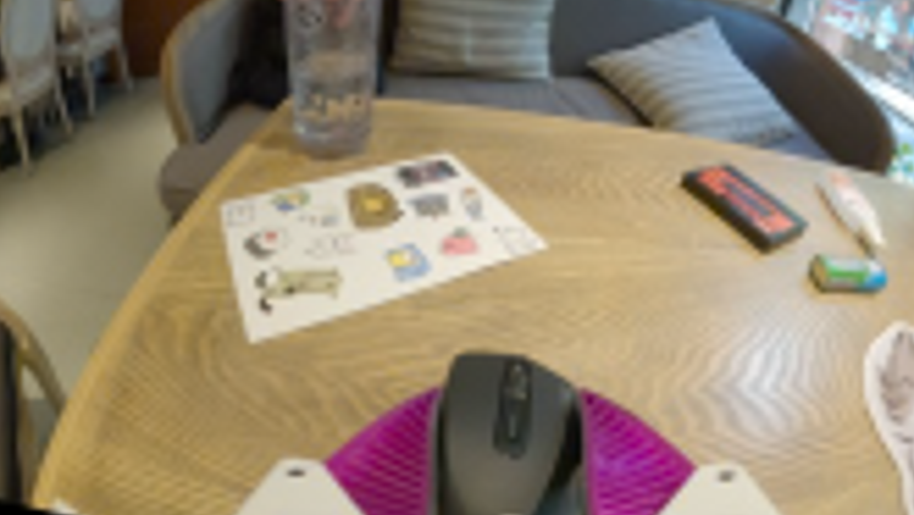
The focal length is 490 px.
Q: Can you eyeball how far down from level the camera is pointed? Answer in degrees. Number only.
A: 40
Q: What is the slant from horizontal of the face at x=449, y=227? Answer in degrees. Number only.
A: 1
